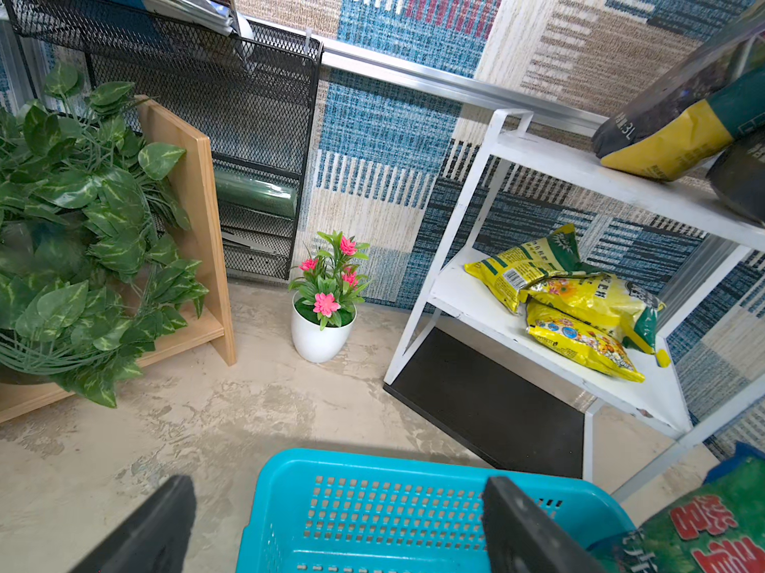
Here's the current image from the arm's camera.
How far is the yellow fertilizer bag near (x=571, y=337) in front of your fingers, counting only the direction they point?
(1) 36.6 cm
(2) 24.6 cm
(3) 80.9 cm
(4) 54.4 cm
(2) 24.6 cm
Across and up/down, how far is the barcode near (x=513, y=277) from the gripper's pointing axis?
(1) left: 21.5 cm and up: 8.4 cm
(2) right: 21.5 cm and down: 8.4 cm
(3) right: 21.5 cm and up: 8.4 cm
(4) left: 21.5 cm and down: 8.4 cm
(2) right: 21.5 cm and down: 8.4 cm
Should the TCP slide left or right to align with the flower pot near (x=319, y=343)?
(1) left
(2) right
(1) left
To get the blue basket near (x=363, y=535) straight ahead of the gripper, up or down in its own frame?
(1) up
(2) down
(2) down
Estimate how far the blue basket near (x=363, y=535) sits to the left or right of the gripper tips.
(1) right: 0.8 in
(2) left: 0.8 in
(1) right: 0.8 in
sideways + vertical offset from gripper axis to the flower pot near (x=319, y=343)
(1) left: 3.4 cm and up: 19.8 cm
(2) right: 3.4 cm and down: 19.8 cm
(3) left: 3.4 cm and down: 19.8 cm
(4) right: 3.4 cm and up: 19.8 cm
(3) left: 3.4 cm and down: 19.8 cm
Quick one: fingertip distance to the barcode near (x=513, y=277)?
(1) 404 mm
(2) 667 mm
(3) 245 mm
(1) 404 mm
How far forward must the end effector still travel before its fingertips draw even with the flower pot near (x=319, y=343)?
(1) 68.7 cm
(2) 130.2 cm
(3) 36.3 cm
(3) 36.3 cm
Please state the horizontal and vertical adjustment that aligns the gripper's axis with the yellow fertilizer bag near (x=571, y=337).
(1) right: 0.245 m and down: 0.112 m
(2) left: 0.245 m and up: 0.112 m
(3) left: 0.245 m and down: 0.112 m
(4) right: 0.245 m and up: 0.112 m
(1) right: 0.245 m and down: 0.112 m
